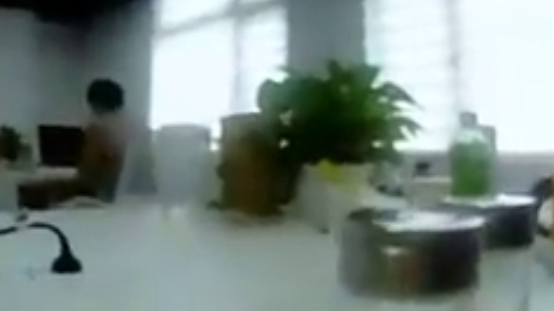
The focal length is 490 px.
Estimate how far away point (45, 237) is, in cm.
76.8
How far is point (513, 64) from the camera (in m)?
2.14
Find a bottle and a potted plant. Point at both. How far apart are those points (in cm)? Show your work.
Bottle: at (473, 150), depth ~ 64.5 cm
Potted plant: at (337, 120), depth ~ 99.6 cm
Gap in the image plane ~ 13.7 cm
Depth gap = 99.6 - 64.5 = 35.1 cm
Distance = sqrt(gap in the image plane**2 + depth gap**2) = sqrt(13.7**2 + 35.1**2) = 37.7 cm
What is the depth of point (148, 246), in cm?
73.8
